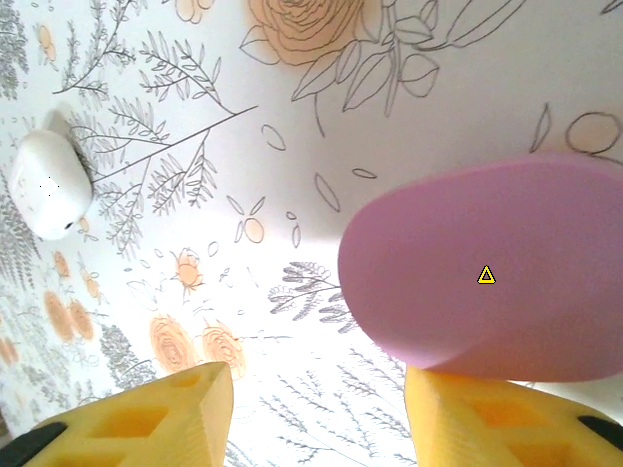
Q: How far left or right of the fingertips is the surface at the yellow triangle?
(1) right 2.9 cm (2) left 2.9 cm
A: 1
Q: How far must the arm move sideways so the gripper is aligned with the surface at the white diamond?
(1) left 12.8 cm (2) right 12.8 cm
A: 1
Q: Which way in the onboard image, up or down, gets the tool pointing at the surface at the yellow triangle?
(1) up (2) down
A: 1
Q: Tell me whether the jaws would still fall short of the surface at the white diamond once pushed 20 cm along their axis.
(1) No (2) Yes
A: 1
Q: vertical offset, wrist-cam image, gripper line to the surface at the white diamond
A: up 1.6 cm
